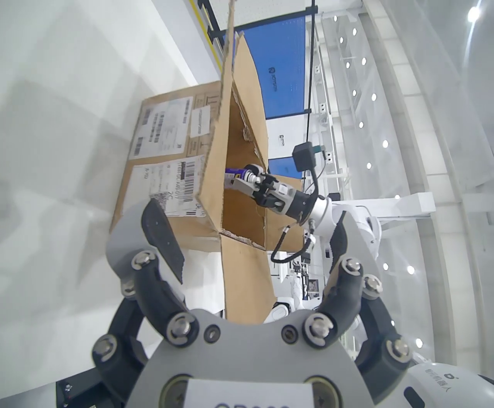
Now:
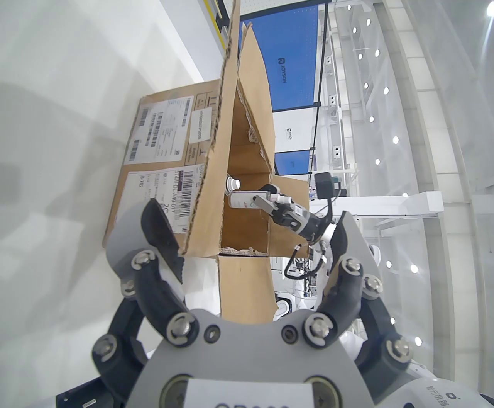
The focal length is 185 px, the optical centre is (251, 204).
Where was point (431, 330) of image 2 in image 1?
[430, 330]
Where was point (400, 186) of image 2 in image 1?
[392, 188]
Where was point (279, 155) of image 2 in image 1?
[273, 161]
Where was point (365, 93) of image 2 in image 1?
[354, 100]
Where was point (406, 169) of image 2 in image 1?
[396, 171]
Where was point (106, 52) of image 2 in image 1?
[113, 57]
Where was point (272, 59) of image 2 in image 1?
[263, 68]
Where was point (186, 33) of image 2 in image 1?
[179, 44]
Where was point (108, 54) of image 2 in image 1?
[114, 59]
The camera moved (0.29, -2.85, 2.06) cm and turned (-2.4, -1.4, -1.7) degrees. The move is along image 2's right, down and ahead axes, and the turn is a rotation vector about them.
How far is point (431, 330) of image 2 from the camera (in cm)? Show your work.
Same point in image 1: (430, 330)
Lens distortion: too large to triangulate
Depth: about 401.7 cm
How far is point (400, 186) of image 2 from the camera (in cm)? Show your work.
Same point in image 1: (392, 188)
Lens distortion: too large to triangulate
Depth: about 492.4 cm
